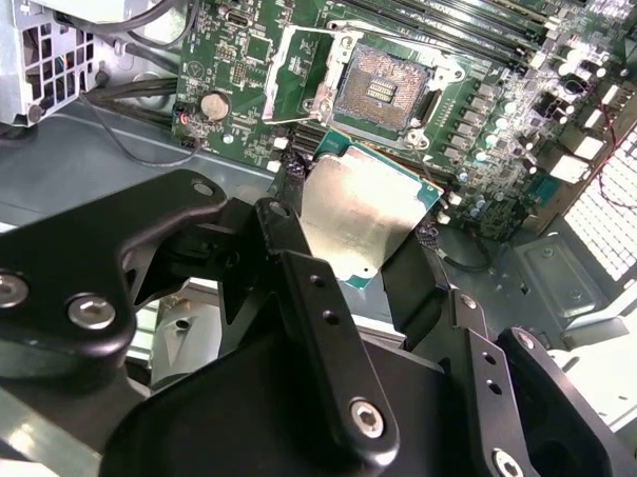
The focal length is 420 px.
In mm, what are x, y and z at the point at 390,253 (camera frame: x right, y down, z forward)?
(26, 5, 151)

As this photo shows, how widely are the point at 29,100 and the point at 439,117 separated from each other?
269 mm

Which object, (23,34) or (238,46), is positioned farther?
(238,46)

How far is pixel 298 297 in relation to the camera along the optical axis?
81 millimetres

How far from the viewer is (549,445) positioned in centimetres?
9.4

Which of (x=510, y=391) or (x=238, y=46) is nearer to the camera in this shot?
(x=510, y=391)

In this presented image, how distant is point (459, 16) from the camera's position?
0.892 ft

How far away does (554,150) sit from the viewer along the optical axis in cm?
31.1

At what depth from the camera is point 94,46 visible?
300mm

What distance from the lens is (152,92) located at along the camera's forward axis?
32.1 centimetres

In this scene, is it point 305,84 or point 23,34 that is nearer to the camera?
point 23,34

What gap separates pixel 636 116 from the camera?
0.28 m

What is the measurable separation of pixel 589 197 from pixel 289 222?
27.8 cm

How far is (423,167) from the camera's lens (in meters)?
0.33

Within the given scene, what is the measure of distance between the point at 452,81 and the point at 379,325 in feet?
0.61

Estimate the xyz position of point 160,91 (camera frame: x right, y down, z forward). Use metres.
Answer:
(-0.121, -0.113, 0.320)

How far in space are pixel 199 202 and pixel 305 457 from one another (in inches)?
2.47
